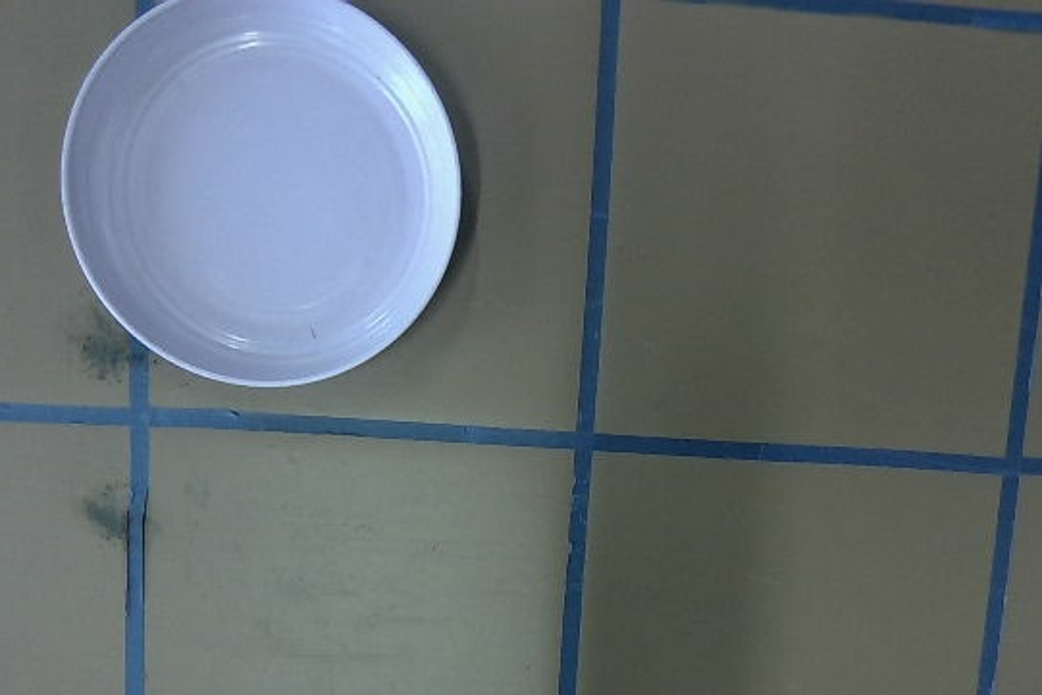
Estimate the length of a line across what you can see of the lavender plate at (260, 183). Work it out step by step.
Physical size ≈ 19.8 cm
Opposite edges: (62, 193), (461, 193)
Size in the image = 461 − 62 = 399 px
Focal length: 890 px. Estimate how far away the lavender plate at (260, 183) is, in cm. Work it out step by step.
Depth = focal length × physical size ÷ size in the image = 890 × 19.8 ÷ 399 = 44.2 cm
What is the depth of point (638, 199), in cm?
47.7
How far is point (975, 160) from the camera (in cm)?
48.0
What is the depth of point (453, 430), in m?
0.49
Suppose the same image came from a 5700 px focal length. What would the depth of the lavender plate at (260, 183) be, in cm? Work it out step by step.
Depth = focal length × physical size ÷ size in the image = 5700 × 19.8 ÷ 399 = 282.9 cm
